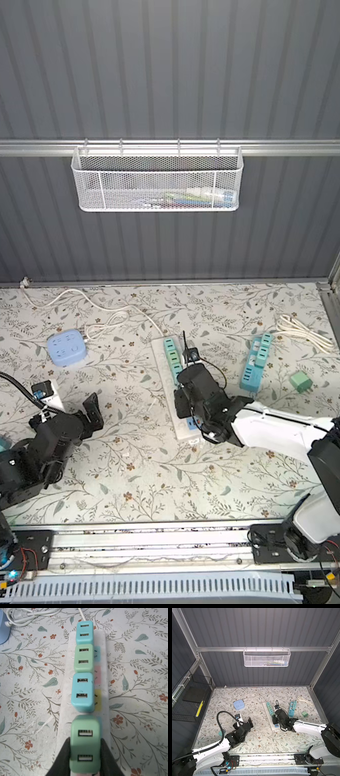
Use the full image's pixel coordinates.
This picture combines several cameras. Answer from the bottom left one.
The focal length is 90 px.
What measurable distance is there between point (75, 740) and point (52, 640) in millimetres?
242

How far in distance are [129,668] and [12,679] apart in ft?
0.855

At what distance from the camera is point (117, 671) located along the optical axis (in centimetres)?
19.3

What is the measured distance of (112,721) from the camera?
0.165 m

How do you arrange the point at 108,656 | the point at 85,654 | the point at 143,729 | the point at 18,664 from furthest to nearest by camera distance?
the point at 18,664, the point at 108,656, the point at 143,729, the point at 85,654

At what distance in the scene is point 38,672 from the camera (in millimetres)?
217

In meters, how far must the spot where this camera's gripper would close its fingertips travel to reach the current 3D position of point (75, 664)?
0.085

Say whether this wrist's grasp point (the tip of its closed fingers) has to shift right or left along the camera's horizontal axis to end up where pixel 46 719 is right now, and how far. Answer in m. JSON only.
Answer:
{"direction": "left", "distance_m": 0.071}

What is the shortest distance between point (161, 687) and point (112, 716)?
0.347 feet

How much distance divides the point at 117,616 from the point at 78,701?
0.256 m

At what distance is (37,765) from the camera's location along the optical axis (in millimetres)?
159

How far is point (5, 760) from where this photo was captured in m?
0.167

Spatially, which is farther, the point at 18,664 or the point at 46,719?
the point at 18,664

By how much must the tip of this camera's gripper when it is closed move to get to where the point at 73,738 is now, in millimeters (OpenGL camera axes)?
(-9, 12, 16)

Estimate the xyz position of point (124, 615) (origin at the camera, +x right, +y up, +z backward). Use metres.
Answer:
(0.107, 0.188, -0.240)

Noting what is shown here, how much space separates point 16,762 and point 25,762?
0.016m

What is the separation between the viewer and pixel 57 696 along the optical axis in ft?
0.632

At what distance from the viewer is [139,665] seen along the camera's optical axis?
192mm

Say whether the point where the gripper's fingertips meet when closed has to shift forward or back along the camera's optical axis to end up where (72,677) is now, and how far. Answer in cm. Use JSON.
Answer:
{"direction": "forward", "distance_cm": 6.9}

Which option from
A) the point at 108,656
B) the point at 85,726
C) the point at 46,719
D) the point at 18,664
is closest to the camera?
the point at 85,726

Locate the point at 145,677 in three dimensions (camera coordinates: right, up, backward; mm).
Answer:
(120, 27, -182)

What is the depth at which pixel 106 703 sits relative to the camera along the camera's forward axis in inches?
5.75

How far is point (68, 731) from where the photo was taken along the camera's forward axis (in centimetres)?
14.0

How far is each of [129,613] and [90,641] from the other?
7.93 inches

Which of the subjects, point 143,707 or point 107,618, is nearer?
point 143,707

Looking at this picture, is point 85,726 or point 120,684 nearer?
point 85,726

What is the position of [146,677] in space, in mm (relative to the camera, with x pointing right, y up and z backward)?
(123, 27, -182)
